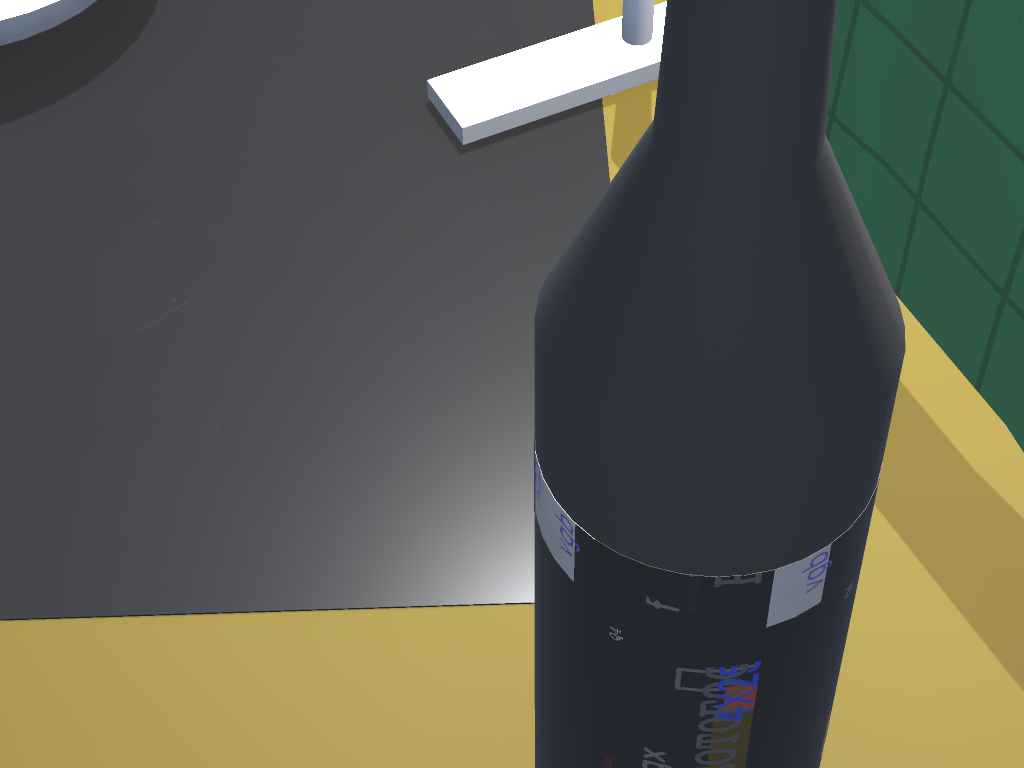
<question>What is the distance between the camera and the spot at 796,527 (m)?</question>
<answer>0.403 m</answer>
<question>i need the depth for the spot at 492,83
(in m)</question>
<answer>0.728 m</answer>
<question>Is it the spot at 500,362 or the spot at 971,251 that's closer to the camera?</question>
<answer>the spot at 971,251</answer>
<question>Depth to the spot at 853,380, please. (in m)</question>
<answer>0.385 m</answer>
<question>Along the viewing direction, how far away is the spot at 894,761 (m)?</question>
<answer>0.552 m</answer>
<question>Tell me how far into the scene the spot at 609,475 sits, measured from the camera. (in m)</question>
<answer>0.398 m</answer>
